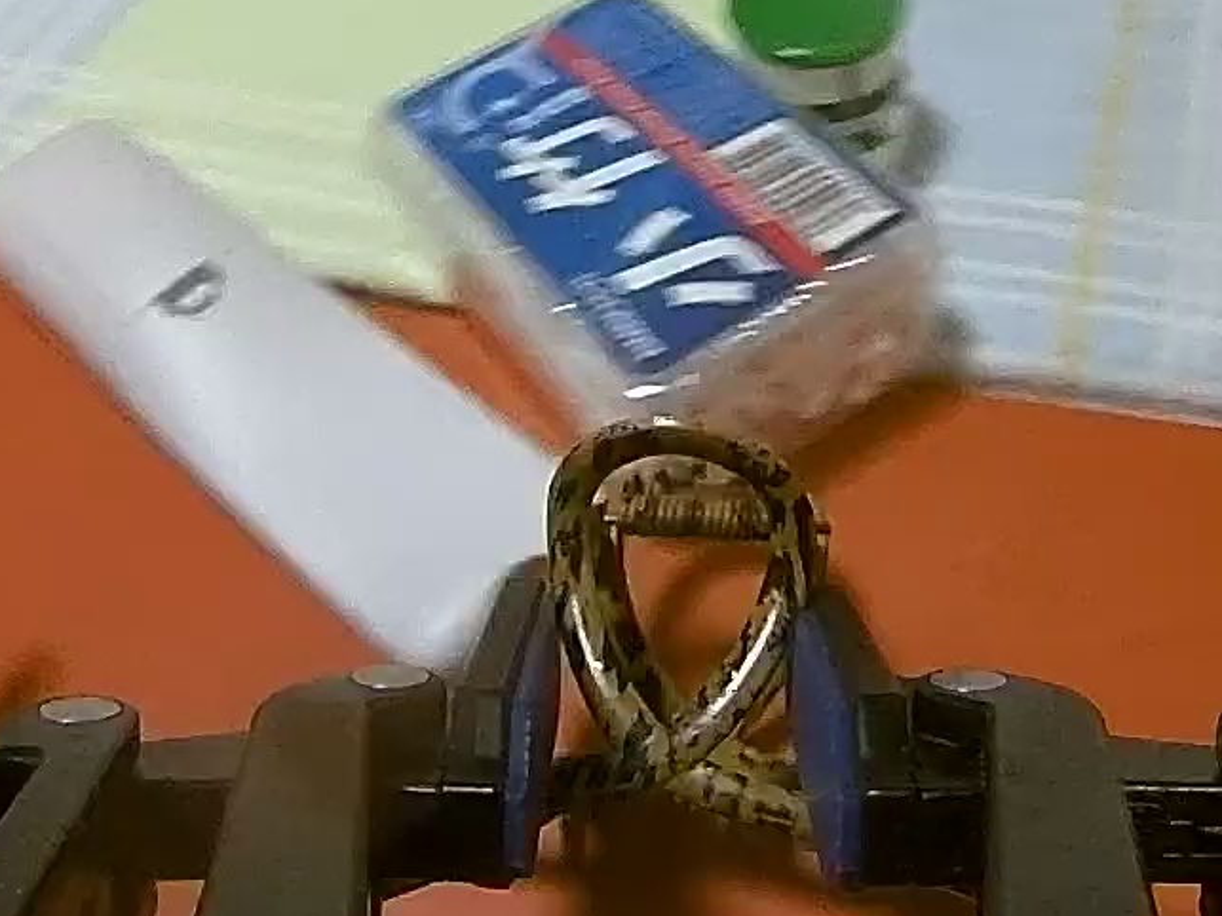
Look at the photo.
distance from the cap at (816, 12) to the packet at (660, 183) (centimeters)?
4.6 cm
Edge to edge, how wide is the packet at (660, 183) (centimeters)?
5.5 cm
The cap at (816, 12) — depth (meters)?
0.232 m
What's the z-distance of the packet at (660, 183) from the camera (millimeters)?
207 mm
